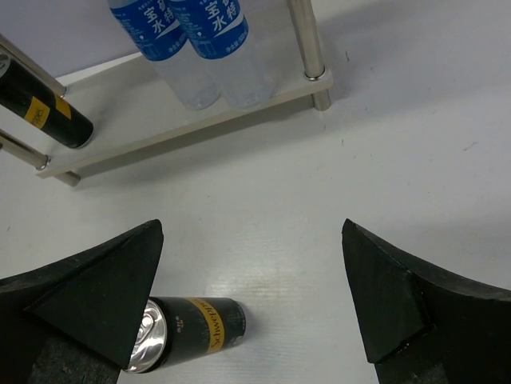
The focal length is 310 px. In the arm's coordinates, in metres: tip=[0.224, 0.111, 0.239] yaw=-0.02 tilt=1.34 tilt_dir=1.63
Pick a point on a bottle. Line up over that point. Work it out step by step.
Bottle: pixel (215, 26)
Spot straight below the gripper: (328, 294)
Error right in the image ≈ -0.060 m
Error up in the image ≈ 0.230 m
Image right, in the arm's axes = (cos(yaw), sin(yaw)) = (cos(-0.02), sin(-0.02)) = (1.000, -0.020)
Image up, in the arm's axes = (-sin(yaw), cos(yaw)) = (0.020, 1.000)
Move = error right × image right + error up × image up = -0.060 × (1.000, -0.020) + 0.230 × (0.020, 1.000) = (-0.055, 0.231) m
Target = tip + move = (0.224, 0.111) + (-0.055, 0.231) = (0.169, 0.342) m
Length of the move = √((-0.055)² + 0.231²) = 0.237 m
Lined up before the move (within 0.02 m)? 0.237 ≥ 0.02, so no
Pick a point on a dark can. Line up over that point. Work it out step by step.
Dark can: pixel (24, 95)
Spot straight below the gripper: (328, 294)
Error right in the image ≈ -0.345 m
Error up in the image ≈ 0.238 m
Image right, in the arm's axes = (cos(yaw), sin(yaw)) = (cos(-0.02), sin(-0.02)) = (1.000, -0.020)
Image up, in the arm's axes = (-sin(yaw), cos(yaw)) = (0.020, 1.000)
Move = error right × image right + error up × image up = -0.345 × (1.000, -0.020) + 0.238 × (0.020, 1.000) = (-0.340, 0.245) m
Target = tip + move = (0.224, 0.111) + (-0.340, 0.245) = (-0.116, 0.356) m
Length of the move = √((-0.340)² + 0.245²) = 0.419 m
Lined up before the move (within 0.02 m)? 0.419 ≥ 0.02, so no
